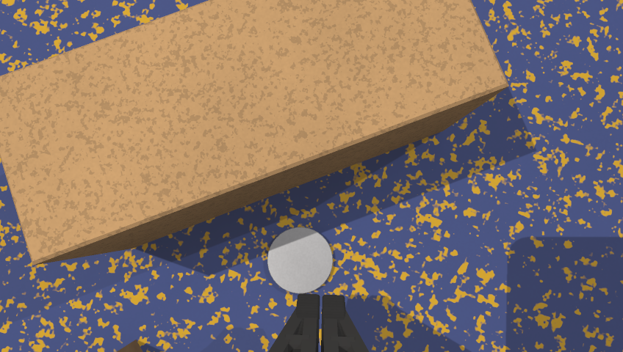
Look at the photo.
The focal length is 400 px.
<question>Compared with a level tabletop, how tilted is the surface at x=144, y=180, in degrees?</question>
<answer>0°</answer>
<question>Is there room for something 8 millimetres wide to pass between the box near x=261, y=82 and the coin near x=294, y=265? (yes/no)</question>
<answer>yes</answer>
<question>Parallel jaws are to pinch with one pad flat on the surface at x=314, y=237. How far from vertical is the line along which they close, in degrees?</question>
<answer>0°</answer>
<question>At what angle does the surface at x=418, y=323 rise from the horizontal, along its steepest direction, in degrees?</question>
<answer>0°</answer>
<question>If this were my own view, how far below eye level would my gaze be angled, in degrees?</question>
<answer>84°</answer>
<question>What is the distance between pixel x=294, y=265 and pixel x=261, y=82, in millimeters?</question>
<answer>71 millimetres</answer>
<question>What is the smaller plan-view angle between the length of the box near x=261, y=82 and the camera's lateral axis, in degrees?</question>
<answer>21°</answer>
